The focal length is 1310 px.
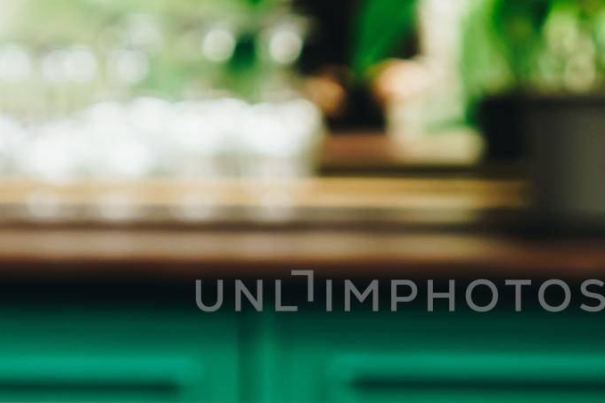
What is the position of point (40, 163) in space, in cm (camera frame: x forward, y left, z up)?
(184, 36, 5)

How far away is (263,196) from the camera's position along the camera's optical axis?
1786 mm

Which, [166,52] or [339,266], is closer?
[339,266]

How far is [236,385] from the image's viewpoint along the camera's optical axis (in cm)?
142

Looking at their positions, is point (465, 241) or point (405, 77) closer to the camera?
point (465, 241)

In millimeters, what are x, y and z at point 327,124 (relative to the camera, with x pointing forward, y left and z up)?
(1898, -36, 111)

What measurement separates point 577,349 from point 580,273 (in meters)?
0.10

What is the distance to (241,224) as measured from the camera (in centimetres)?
167

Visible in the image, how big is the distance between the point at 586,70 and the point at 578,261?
442 millimetres

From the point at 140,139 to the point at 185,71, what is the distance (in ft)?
0.37

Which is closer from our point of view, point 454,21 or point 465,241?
point 465,241

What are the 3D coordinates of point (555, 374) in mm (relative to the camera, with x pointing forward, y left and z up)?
(1383, -270, -185)

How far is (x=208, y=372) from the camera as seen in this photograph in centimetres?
142

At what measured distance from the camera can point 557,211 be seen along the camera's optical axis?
60.4 inches

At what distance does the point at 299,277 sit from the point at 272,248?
64mm

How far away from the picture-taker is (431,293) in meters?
1.39

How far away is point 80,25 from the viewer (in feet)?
6.37

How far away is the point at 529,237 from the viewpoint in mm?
1539

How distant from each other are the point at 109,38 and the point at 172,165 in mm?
191

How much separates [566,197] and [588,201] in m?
0.03

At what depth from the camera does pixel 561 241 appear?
58.5 inches
